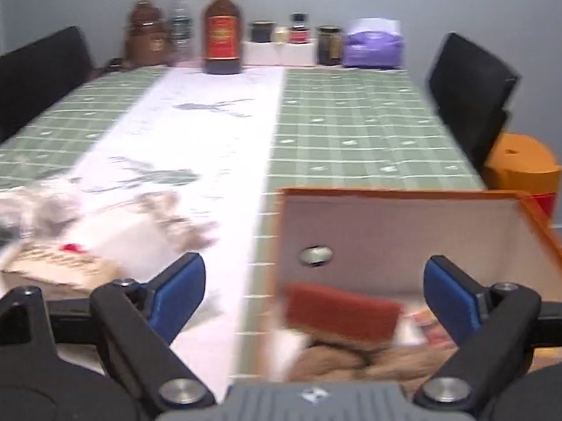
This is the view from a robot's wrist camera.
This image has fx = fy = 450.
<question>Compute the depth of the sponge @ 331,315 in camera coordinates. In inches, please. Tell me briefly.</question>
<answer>From the viewpoint of this photo, the sponge @ 331,315 is 10 in away.</answer>
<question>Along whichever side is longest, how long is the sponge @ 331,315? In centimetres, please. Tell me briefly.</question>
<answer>At its longest, the sponge @ 331,315 measures roughly 7 cm.</answer>
